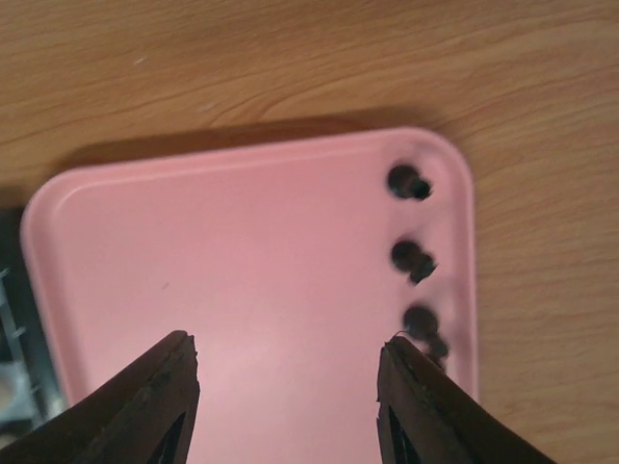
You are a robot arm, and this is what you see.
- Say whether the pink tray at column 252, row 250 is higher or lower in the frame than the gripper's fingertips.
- higher
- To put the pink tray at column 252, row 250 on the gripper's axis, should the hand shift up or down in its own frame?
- down
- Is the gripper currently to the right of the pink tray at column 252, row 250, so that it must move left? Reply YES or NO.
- YES
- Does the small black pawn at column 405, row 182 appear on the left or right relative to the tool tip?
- right
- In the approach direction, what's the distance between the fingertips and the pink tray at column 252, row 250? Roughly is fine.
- 11 centimetres
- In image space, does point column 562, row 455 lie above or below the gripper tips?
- below
